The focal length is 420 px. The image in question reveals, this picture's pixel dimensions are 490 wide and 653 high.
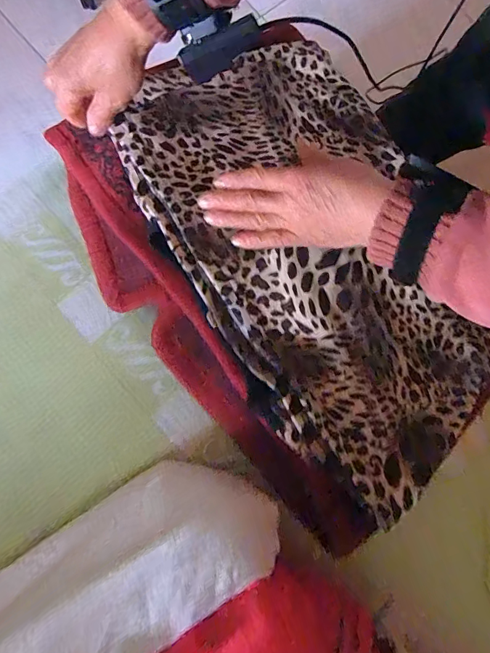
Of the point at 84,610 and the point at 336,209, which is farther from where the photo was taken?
the point at 84,610

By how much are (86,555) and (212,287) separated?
24.2 centimetres

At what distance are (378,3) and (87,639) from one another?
52.70 inches

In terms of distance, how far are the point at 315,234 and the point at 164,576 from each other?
0.927 feet

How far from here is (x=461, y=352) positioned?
0.426 meters

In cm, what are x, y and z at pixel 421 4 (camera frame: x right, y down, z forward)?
(49.4, -90.0, 96.4)

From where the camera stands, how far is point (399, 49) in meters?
1.043

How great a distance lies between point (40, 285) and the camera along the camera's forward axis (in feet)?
1.510

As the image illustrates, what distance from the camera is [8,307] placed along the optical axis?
461 millimetres

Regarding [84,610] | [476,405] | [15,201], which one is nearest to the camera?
[84,610]

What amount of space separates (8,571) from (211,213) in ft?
1.156

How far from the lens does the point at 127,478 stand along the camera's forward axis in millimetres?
454

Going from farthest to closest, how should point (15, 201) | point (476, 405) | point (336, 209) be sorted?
point (15, 201) > point (476, 405) > point (336, 209)

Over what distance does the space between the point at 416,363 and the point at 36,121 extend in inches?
37.57

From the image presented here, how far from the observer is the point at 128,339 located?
0.451m

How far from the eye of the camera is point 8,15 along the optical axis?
0.958 m

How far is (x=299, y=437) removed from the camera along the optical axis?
401mm

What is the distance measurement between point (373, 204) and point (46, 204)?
0.358 m

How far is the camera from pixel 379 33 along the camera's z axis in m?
1.020

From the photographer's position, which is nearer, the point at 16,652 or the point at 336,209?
the point at 336,209

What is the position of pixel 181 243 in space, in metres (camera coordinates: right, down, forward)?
(-0.054, -0.079, 0.382)

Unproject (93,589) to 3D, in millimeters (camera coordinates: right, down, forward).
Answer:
(-108, 191, 395)
